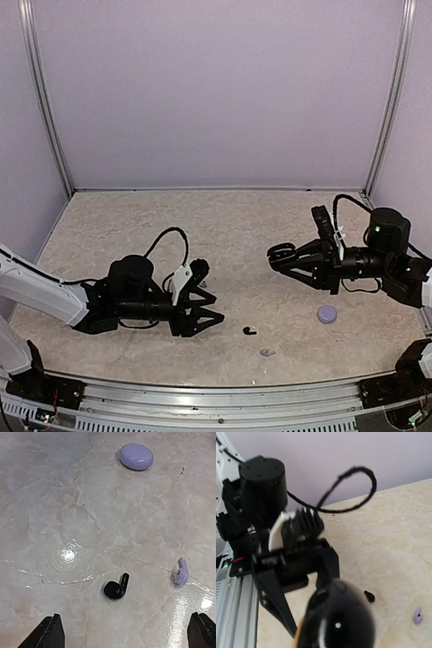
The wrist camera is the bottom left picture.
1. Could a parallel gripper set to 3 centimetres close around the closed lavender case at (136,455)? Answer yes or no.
No.
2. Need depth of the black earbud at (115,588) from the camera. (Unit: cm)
21
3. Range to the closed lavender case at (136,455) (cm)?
34
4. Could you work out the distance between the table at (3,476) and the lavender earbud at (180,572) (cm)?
24
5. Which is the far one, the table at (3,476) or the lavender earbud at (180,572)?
table
